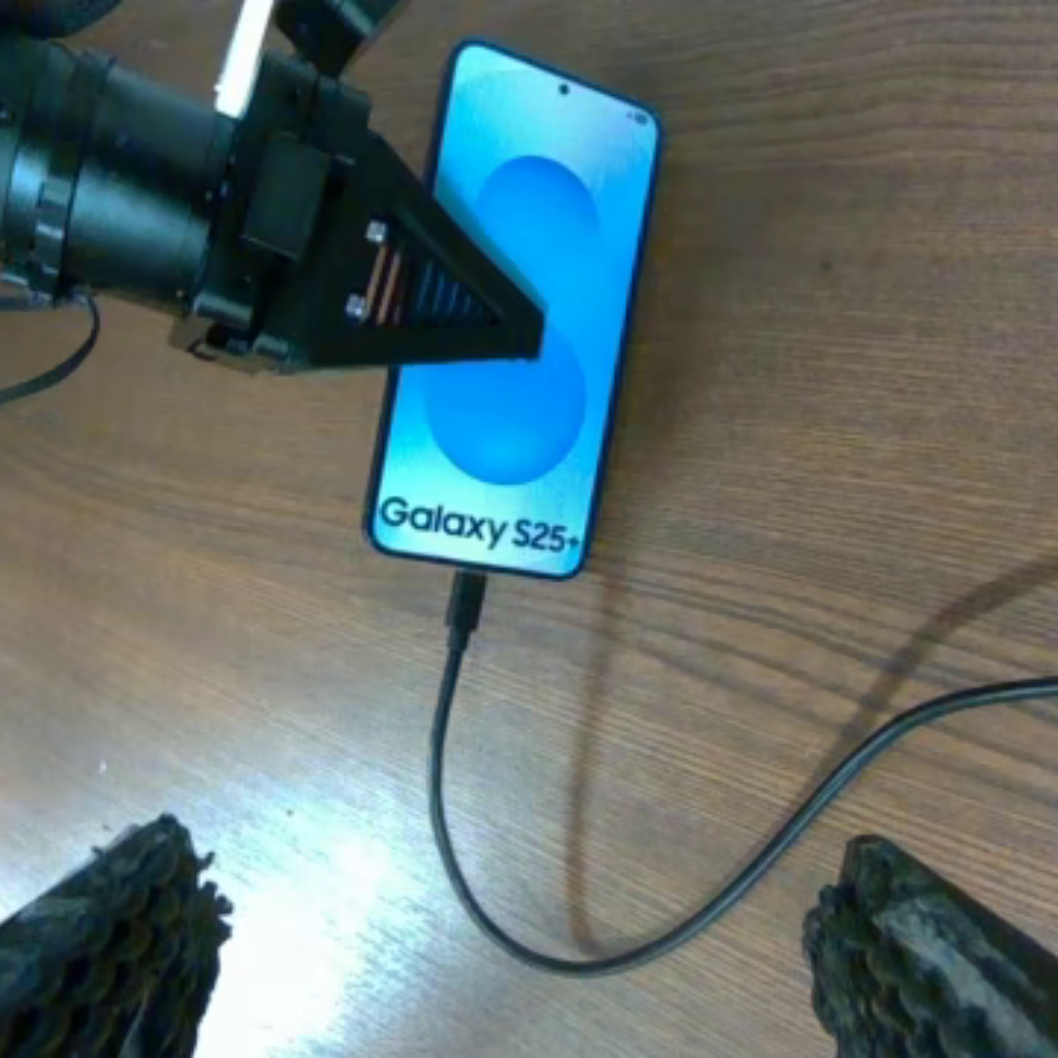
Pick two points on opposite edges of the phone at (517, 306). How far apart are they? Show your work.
Real size ≈ 15.5 cm
Opposite edges: (471, 566), (560, 74)
Size in the image = √((560 − 471)² + (566 − 74)²) = 500 px
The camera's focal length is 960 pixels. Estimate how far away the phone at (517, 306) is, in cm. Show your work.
Distance from the camera = focal length × real size ÷ size in the image = 960 × 15.5 ÷ 500 = 29.8 cm
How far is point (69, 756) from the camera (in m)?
0.498
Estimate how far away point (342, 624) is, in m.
0.389
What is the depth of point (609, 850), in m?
0.305
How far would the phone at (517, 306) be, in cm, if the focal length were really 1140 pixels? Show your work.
Distance from the camera = focal length × real size ÷ size in the image = 1140 × 15.5 ÷ 500 = 35.3 cm
